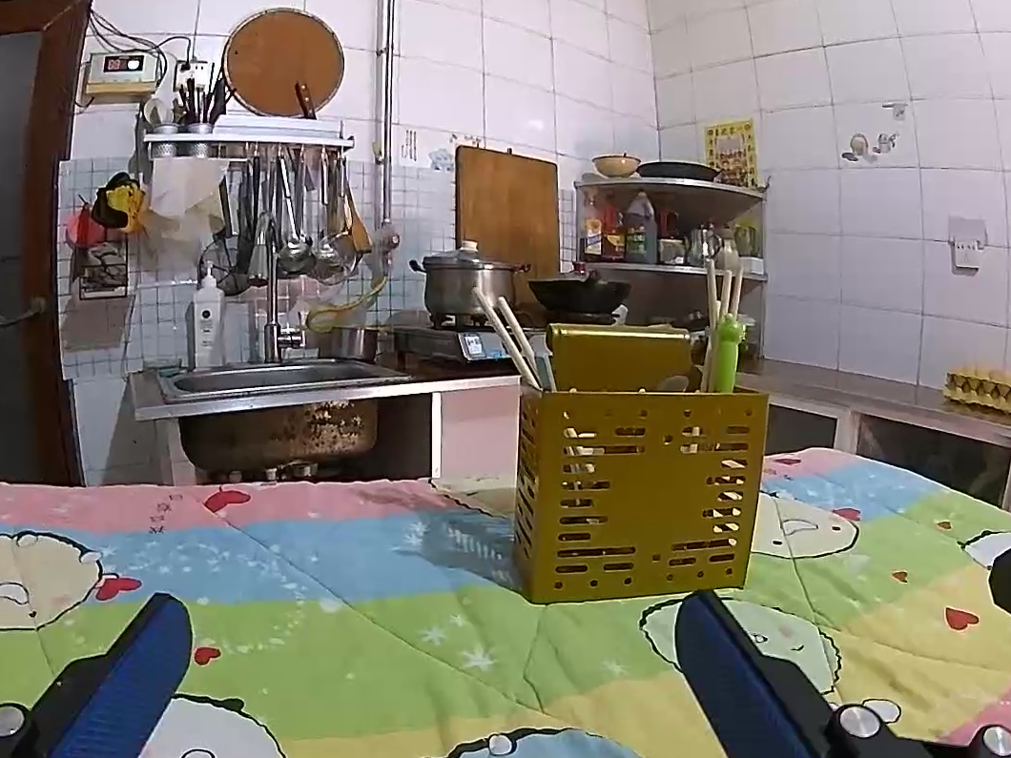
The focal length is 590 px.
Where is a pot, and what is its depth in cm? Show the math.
Pixel: (454, 276)
Edge pixels: (424, 292), (518, 272)
Apparent span = sqrt((518 - 424)^2 + (292 - 272)^2) = 96 px
Physical span ≈ 25.0 cm
Distance = focal length * physical span / apparent span = 590 * 25.0 / 96 = 153.6 cm
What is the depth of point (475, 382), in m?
1.283
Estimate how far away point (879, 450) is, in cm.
124.5
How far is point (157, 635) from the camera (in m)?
0.094
